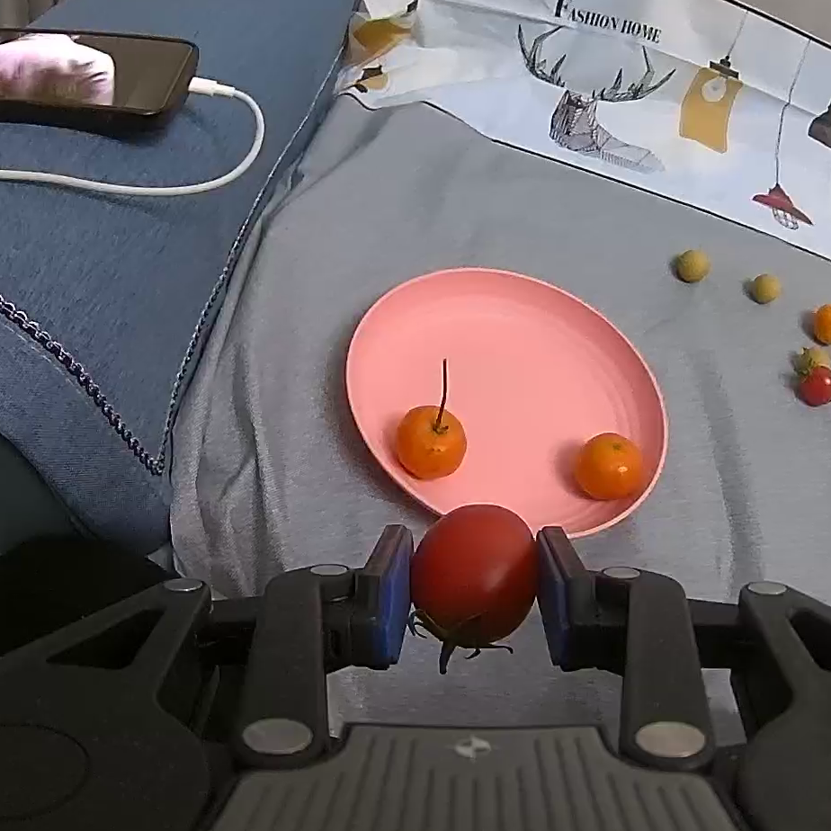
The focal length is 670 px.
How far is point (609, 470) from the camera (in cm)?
37.2
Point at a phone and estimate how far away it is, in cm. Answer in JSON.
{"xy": [46, 69], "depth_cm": 25.1}
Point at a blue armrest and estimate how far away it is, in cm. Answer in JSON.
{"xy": [46, 283], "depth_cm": 21.6}
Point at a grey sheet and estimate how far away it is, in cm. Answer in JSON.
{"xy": [767, 496], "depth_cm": 42.3}
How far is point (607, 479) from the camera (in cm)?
37.2
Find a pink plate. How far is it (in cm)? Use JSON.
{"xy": [495, 337], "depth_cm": 44.4}
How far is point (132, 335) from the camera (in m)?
0.26
